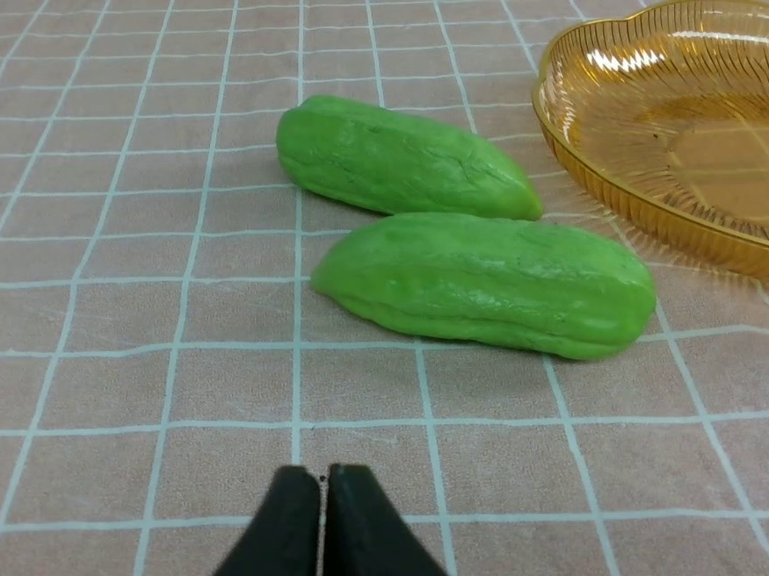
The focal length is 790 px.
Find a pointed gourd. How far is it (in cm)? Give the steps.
Position in the image: (401, 158)
Edge pixels: (276, 134), (540, 199)
Span in pixels = √((540 - 276)² + (199 - 134)²) = 272 px
Real span ≈ 12.5 cm
Distance = focal length · real span / span in pixels = 790 · 12.5 / 272 = 36.3 cm
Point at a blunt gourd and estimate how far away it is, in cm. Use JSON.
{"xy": [485, 286], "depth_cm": 28.0}
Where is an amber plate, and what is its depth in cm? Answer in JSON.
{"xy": [748, 166], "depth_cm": 39.4}
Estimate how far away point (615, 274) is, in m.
0.27
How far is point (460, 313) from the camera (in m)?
0.29
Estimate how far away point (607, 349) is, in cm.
28.2
